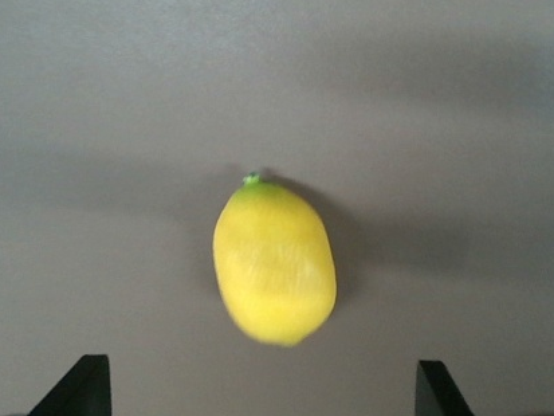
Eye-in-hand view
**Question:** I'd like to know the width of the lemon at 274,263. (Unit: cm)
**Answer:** 6.1 centimeters

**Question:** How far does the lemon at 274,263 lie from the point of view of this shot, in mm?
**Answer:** 257 millimeters

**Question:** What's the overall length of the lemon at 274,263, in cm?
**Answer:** 9.4 centimeters

